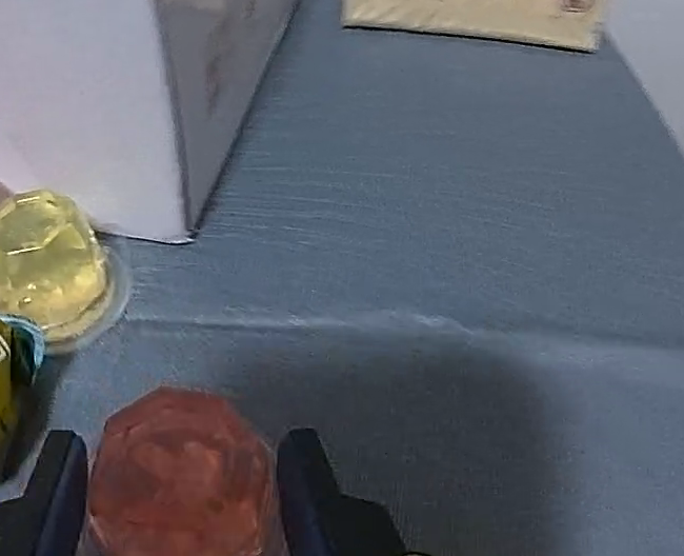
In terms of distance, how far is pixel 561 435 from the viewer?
16.5 centimetres

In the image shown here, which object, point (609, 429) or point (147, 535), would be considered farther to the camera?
point (609, 429)

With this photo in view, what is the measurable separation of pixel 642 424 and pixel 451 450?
0.197 ft

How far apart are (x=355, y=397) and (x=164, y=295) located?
6.3cm

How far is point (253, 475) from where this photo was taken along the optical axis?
0.115 m

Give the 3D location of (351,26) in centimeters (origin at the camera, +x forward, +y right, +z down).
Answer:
(30.1, 0.9, -12.1)

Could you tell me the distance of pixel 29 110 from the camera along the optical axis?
0.160 metres

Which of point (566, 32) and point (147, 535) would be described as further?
point (566, 32)

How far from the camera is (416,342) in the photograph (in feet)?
0.593

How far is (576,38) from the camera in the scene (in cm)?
30.0

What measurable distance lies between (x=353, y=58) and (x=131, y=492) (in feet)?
0.734

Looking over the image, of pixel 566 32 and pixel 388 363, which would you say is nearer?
pixel 388 363

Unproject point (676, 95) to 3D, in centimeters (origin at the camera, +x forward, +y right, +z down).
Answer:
(51.3, 31.0, -15.8)

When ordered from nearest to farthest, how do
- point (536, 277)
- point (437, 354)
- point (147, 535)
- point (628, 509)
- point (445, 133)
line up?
point (147, 535), point (628, 509), point (437, 354), point (536, 277), point (445, 133)

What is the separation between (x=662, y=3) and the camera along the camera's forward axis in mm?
450

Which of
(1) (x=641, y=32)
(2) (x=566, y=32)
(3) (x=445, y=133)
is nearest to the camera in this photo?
(3) (x=445, y=133)

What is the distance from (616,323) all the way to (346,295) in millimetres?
87

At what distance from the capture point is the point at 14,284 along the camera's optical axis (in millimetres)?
155

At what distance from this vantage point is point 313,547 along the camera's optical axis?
0.087 meters

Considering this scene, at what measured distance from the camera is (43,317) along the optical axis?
6.31 inches

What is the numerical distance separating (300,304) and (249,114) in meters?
0.095

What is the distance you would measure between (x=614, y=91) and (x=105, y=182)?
243mm

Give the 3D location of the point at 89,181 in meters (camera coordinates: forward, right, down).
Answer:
(0.179, -0.073, -0.029)
